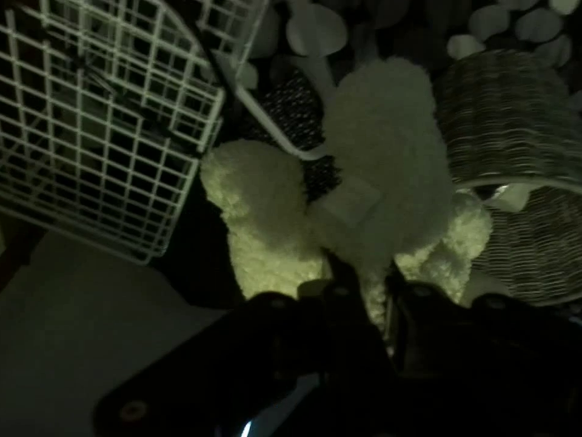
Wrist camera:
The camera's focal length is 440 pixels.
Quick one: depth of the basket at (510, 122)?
527 mm.
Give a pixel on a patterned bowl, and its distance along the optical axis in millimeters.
I don't see the patterned bowl anywhere in the frame.
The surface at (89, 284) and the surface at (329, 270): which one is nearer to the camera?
The surface at (329, 270).
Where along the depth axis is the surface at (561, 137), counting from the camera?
512 mm.
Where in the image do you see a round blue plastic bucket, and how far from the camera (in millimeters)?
There isn't a round blue plastic bucket in this view.
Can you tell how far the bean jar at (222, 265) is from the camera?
I'd need a view that shows the bean jar, and this one doesn't.
